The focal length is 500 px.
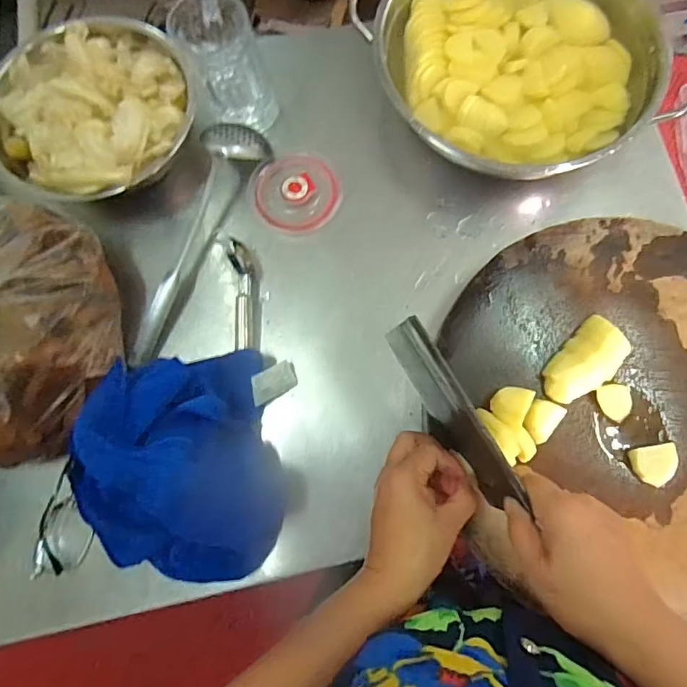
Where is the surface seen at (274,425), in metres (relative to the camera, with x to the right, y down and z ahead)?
(-0.064, 0.077, 0.524)

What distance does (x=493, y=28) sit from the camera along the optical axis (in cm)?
53.0

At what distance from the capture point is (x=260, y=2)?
122.3 centimetres

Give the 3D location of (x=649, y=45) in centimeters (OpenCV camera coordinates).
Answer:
(33.2, -32.3, 47.5)

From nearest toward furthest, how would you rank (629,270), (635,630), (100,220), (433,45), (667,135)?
(635,630) → (629,270) → (433,45) → (100,220) → (667,135)

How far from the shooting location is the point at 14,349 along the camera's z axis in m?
0.453

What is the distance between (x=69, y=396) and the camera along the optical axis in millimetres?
486

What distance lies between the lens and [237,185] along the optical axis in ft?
1.861

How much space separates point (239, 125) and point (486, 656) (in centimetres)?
52.5

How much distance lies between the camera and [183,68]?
1.748ft

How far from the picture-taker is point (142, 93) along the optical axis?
53.8 cm

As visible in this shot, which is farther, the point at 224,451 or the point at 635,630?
the point at 224,451

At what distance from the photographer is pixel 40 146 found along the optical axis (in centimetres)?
53.3

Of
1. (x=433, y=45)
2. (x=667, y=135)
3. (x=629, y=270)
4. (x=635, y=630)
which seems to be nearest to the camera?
(x=635, y=630)

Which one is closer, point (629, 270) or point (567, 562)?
point (567, 562)

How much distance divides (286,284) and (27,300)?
0.224 metres

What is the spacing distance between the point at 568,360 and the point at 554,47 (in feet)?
1.158

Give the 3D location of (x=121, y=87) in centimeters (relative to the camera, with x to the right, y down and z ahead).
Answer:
(-23.1, -27.4, 54.1)

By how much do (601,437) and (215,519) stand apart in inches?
13.89

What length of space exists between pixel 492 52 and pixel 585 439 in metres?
0.422

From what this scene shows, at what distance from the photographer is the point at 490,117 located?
1.621ft

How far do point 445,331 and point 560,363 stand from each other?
4.39 inches
